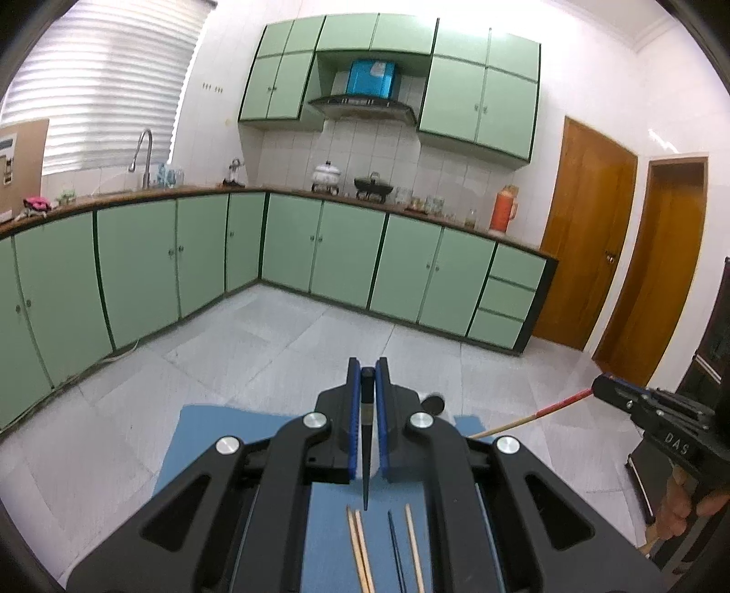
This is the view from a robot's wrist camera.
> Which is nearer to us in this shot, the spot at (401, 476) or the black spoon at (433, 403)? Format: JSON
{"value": "spot at (401, 476)"}
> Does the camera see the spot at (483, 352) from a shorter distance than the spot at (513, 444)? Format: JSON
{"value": false}
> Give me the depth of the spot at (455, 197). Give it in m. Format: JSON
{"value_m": 2.12}
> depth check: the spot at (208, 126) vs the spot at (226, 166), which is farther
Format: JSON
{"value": "spot at (226, 166)"}
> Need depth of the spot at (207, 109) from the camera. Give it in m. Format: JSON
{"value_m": 1.55}
